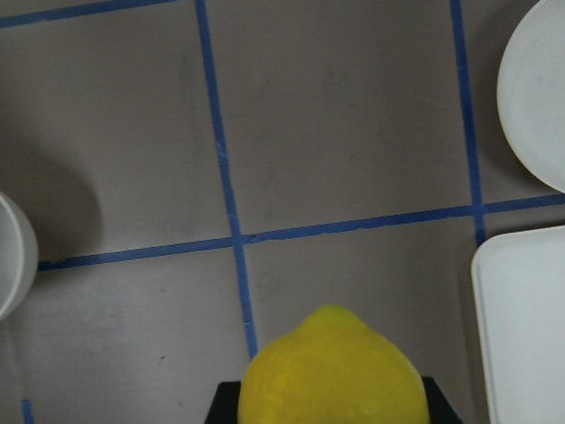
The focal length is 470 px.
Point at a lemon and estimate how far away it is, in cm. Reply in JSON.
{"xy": [333, 401], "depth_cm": 12.1}
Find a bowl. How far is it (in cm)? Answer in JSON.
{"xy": [0, 235], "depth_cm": 46.8}
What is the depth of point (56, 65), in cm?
45.2
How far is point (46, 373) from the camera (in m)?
0.485
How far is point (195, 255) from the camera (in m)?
0.467
